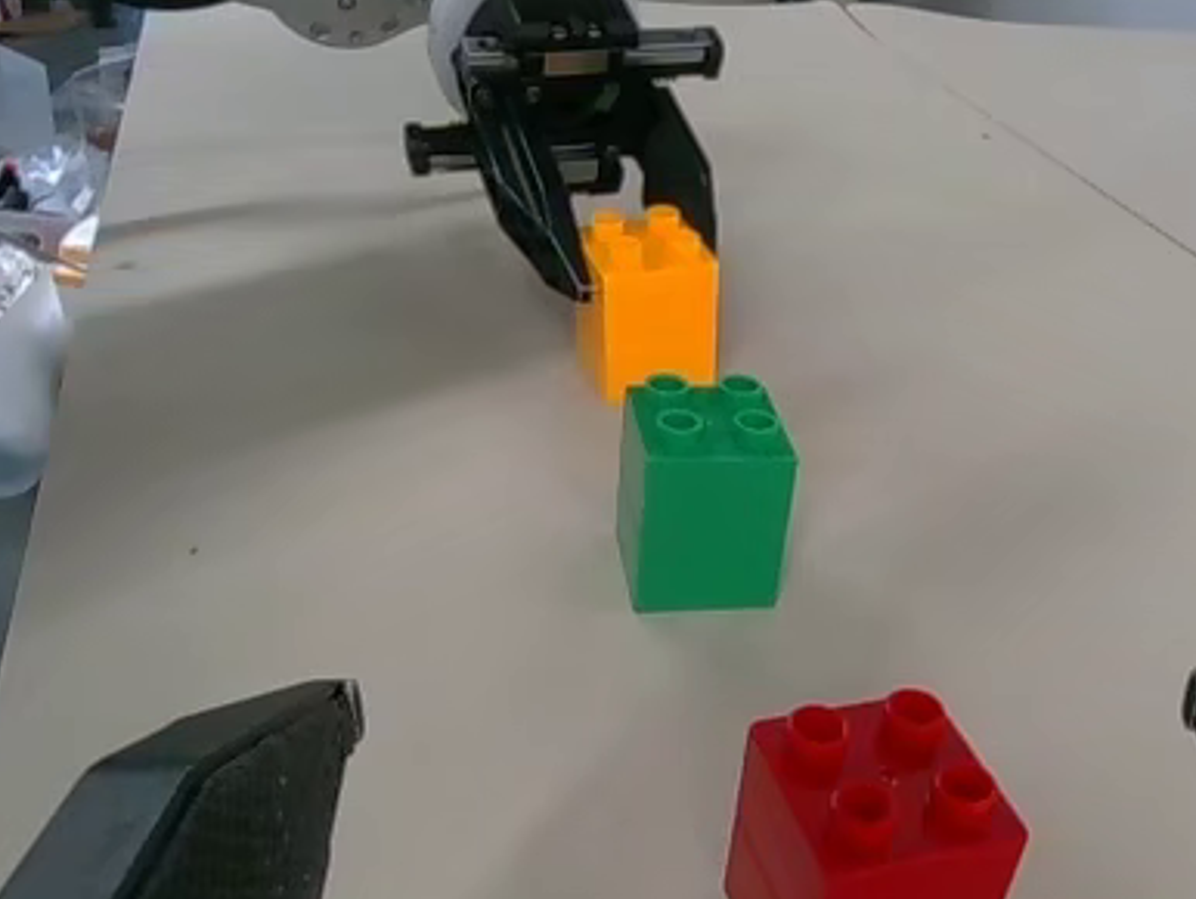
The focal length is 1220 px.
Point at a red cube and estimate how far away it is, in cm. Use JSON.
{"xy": [878, 841], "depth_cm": 16.2}
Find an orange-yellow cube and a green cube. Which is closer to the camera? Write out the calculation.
Orange-yellow cube: at (652, 314), depth: about 31.7 cm
Green cube: at (704, 454), depth: about 24.1 cm
Compare the depths: 24.1 < 31.7
Closer: green cube
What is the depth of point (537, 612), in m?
0.258
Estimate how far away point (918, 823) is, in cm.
16.9
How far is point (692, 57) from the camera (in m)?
0.369
